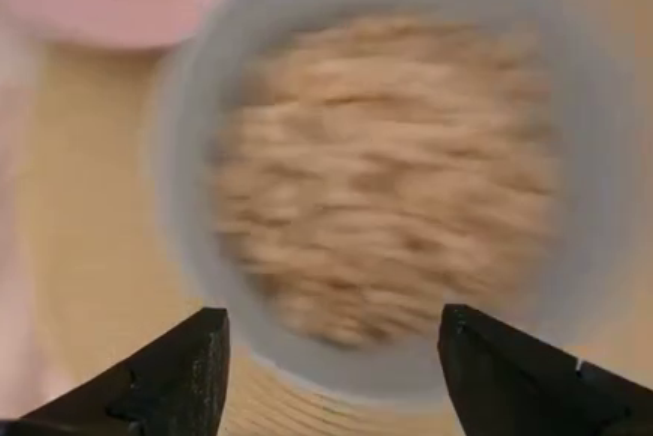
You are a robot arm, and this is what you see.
Q1. Operator here: in the gripper camera, should I jog up or down to aim at the pink plate at (x=93, y=6)?
A1. up

Q2. Operator check: the pink plate at (x=93, y=6) left or right of TCP?
A2. left

Q3. How far away does the pink plate at (x=93, y=6) sit from the point where this was shot? Measure in millimetres. Just the number.
A3. 230

